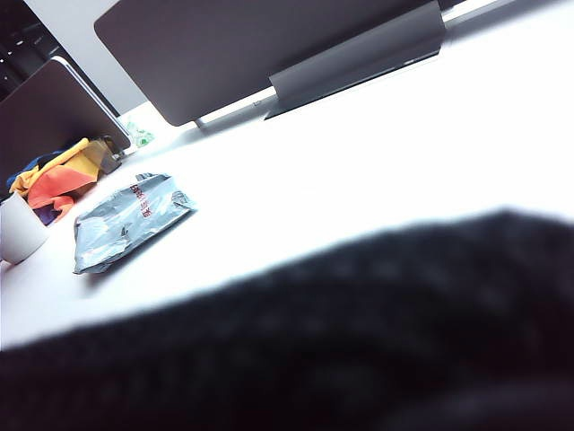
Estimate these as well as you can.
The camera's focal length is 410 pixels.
What's the depth of point (538, 401) in this frame? About 223 mm
Which is further off, point (100, 219) or the white cup at (17, 230)? The white cup at (17, 230)
Say the depth of point (175, 74). About 1018 mm
Work out how far point (27, 324) is from the camera's viewpoint. About 685 mm
The silver packet at (126, 221) closer than 2000 mm to the lens? Yes
In the actual world, the white cup at (17, 230) is how far from point (442, 219)? About 1044 mm
